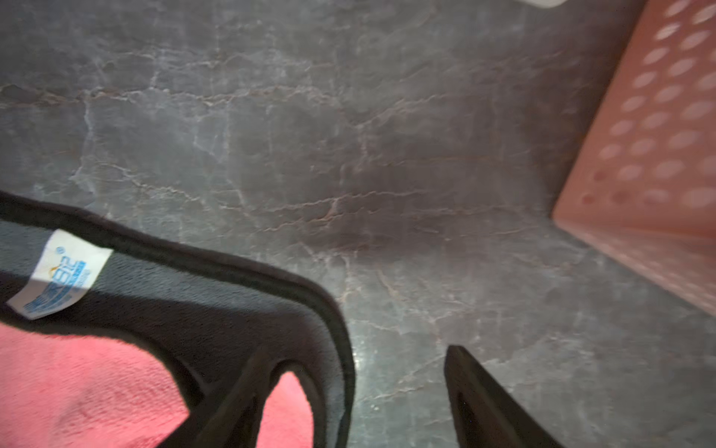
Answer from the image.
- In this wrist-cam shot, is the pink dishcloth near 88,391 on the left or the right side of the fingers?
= left
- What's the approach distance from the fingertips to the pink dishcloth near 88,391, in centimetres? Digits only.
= 2.0
